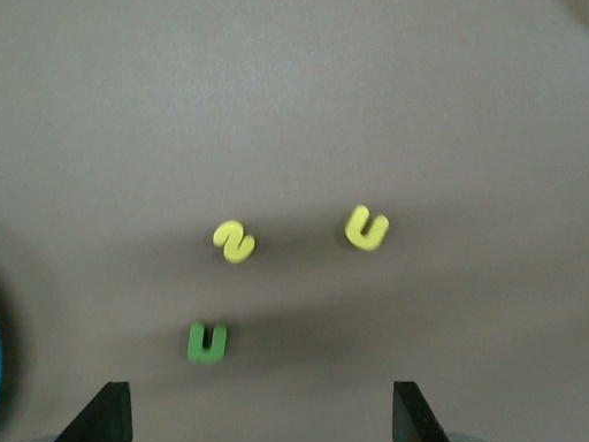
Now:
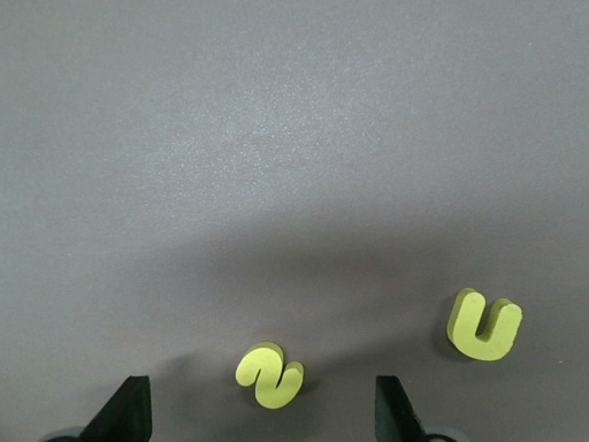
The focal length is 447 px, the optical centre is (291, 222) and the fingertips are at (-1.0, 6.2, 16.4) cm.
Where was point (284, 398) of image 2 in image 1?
[243, 256]
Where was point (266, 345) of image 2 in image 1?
[234, 221]
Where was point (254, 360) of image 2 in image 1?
[225, 227]
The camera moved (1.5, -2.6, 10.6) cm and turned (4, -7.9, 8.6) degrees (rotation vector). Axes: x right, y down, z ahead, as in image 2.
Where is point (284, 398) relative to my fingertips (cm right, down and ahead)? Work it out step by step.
Same point in image 1: (243, 256)
Lens distortion: small
With the camera's turn undone = (243, 256) rotated by (-4, 7.9, -8.6) degrees = (312, 290)
Parallax in y = 290 - 398 = -108 px
Pixels from centre = 290 - 222 = 68 px
Depth = (focal length · move down - pixels from centre · move ahead) / parallax = (447 · (-2.6) - 68 · 10.6) / (-108) = (-1162.2 - 720.8) / (-108) = -1883 / (-108) = 17.4 cm
Right of the camera = (x - centre x) · depth / focal length = (284 - 291) · 17.4 / 447 = -0.3 cm
Down from the camera = (y - centre y) · depth / focal length = (398 - 222) · 17.4 / 447 = 6.9 cm
Offset = (right, down, depth) - fingertips = (-0.3, 6.9, 17.4) - (-1.0, 6.2, 16.4) = (0.7, 0.7, 1.0) cm
Between the fingers? maybe
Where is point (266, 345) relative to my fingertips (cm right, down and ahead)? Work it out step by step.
Same point in image 1: (234, 221)
Lens distortion: small
With the camera's turn undone = (234, 221) rotated by (-4, 7.9, -8.6) degrees = (298, 256)
Parallax in y = 256 - 345 = -89 px
Pixels from centre = 256 - 222 = 34 px
Depth = (focal length · move down - pixels from centre · move ahead) / parallax = (447 · (-2.6) - 34 · 10.6) / (-89) = (-1162.2 - 360.4) / (-89) = -1522.6 / (-89) = 17.1 cm
Right of the camera = (x - centre x) · depth / focal length = (266 - 291) · 17.1 / 447 = -1.0 cm
Down from the camera = (y - centre y) · depth / focal length = (345 - 222) · 17.1 / 447 = 4.7 cm
Offset = (right, down, depth) - fingertips = (-1.0, 4.7, 17.1) - (-1.0, 6.2, 16.4) = (0.0, -1.5, 0.7) cm
Between the fingers? maybe
